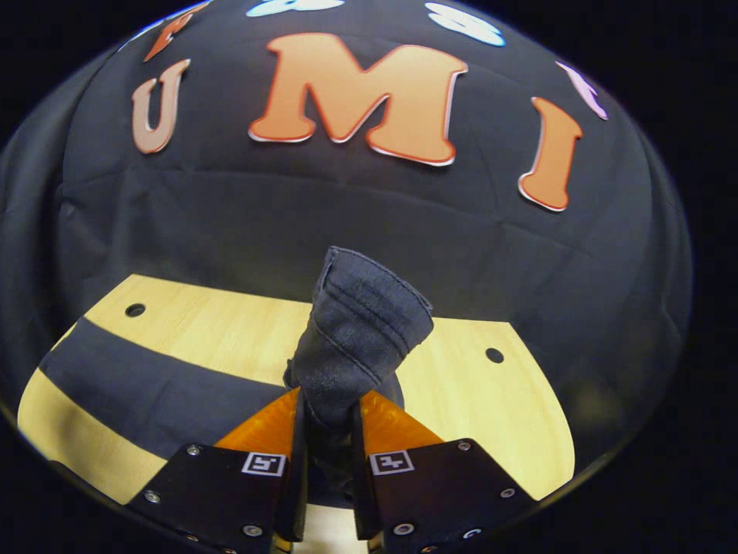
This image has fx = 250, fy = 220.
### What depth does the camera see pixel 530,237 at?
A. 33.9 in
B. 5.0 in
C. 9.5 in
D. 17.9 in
D

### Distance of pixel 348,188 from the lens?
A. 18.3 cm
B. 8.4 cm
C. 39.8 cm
C

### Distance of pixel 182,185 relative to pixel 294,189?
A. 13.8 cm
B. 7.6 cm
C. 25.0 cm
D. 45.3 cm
C

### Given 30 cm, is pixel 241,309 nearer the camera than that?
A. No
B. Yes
A

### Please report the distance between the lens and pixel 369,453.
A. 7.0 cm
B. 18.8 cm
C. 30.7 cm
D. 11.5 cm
A

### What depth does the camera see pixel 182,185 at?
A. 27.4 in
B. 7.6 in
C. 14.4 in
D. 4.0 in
C

